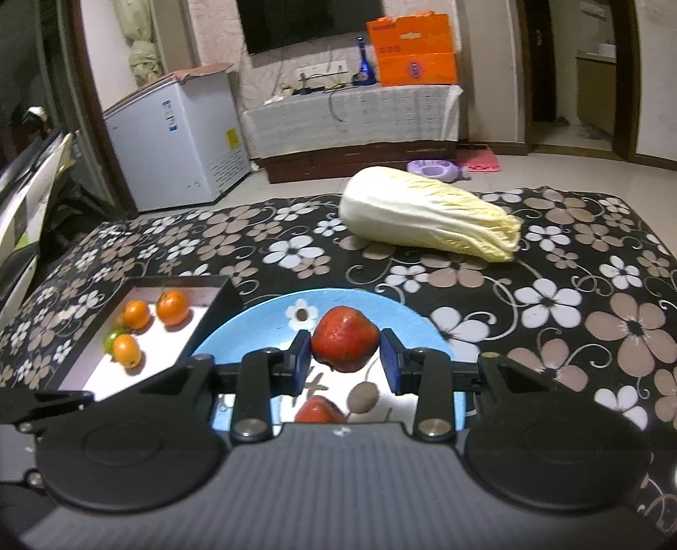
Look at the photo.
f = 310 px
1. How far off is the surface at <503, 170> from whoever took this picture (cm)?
160.8 centimetres.
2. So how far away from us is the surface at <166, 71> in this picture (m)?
1.876 metres.
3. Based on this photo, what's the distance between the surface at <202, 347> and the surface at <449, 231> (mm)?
258 millimetres.
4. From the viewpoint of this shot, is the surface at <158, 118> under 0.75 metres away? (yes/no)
No.
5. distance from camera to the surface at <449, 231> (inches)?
12.2 inches.
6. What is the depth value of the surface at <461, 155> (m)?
1.730 metres.
